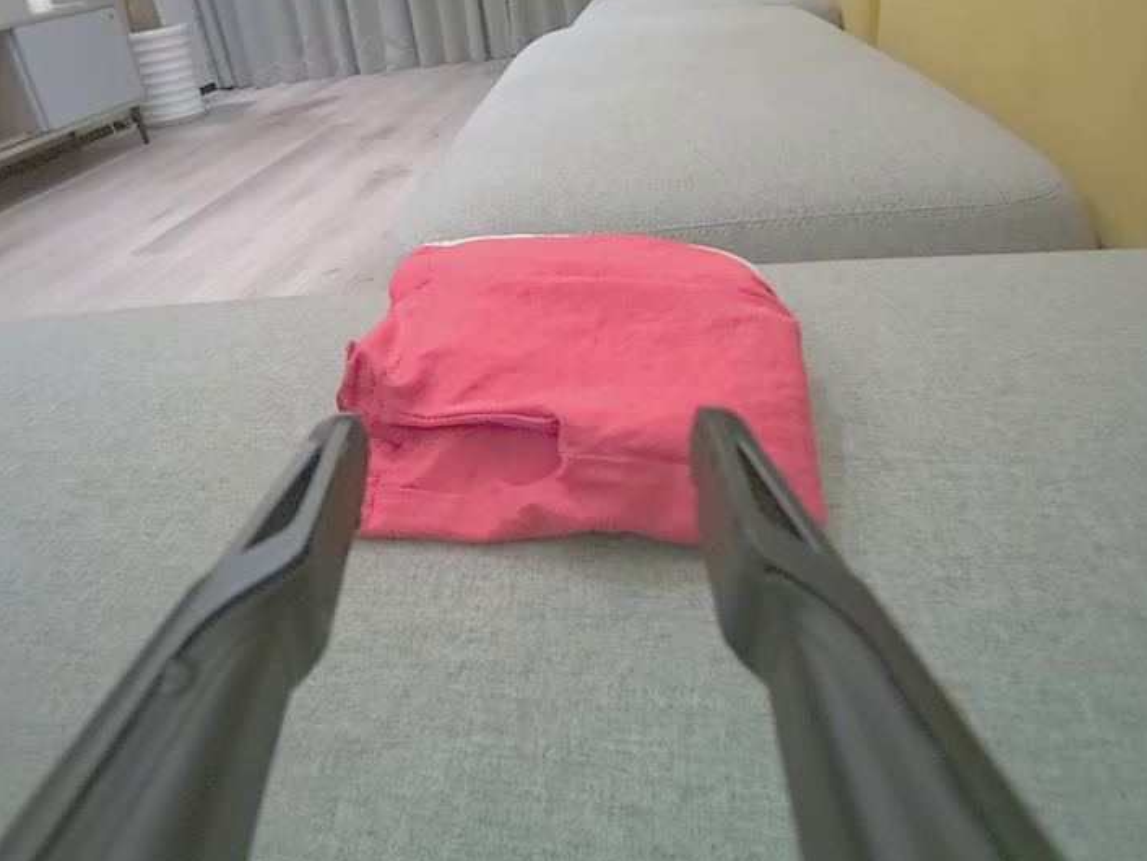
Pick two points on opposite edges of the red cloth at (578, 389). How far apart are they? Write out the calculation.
Real span ≈ 15.3 cm
Endpoints: (340, 389), (806, 389)
Span in pixels = 806 - 340 = 466 px
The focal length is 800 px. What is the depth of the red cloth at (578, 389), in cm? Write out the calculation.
Depth = focal length · real span / span in pixels = 800 · 15.3 / 466 = 26.3 cm
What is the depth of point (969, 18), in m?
0.910
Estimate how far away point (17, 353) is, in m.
0.453
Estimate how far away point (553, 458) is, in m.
0.247
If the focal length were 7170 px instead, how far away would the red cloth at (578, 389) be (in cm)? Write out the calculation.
Depth = focal length · real span / span in pixels = 7170 · 15.3 / 466 = 235.4 cm
